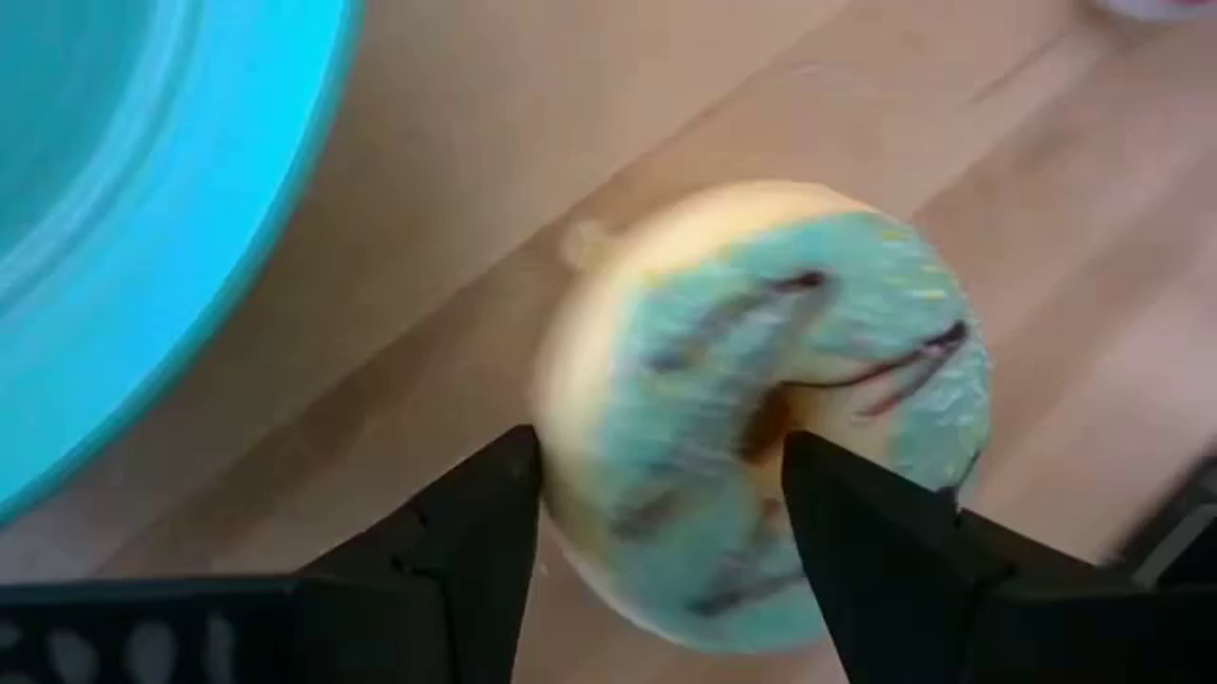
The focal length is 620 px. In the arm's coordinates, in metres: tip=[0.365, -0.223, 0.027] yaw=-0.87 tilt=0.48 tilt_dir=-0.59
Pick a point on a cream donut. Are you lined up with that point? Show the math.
Cream donut: pixel (767, 320)
Spot straight below the gripper: (670, 455)
Error right in the image ≈ 0.010 m
Error up in the image ≈ 0.026 m
Image right, in the arm's axes = (cos(yaw), sin(yaw)) = (cos(-0.87), sin(-0.87)) = (0.645, -0.764)
Image up, in the arm's axes = (-sin(yaw), cos(yaw)) = (0.764, 0.645)
Move = error right · image right + error up · image up = 0.010 · (0.645, -0.764) + 0.026 · (0.764, 0.645) = (0.026, 0.009) m
Target = tip + move = (0.365, -0.223) + (0.026, 0.009) = (0.391, -0.214) m
Length of the move = √(0.026² + 0.009²) = 0.028 m
Lined up (within 0.02 m)? 0.028 ≥ 0.02, so no
